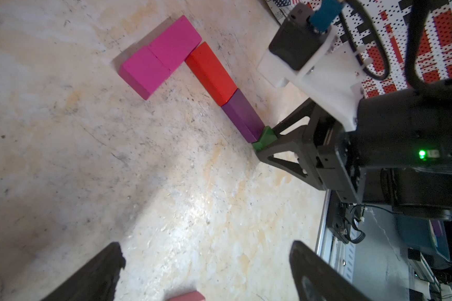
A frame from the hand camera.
Query: In the tool frame, what is the left/right and up/down move toward the pink block at <171, 47>?
Result: Go 30 mm to the left and 95 mm up.
Query: Question for the scene: gripper goes 270 mm ahead in its facing direction — is the pink block at <171, 47> still beyond it?
Result: no
Query: Do you know how far the fingertips are from the red block at <206, 66>?
Result: Around 162 mm to the red block at <206, 66>.
Query: What's the straight-line gap from fingertip to the purple block at <239, 110>?
Result: That's about 152 mm.
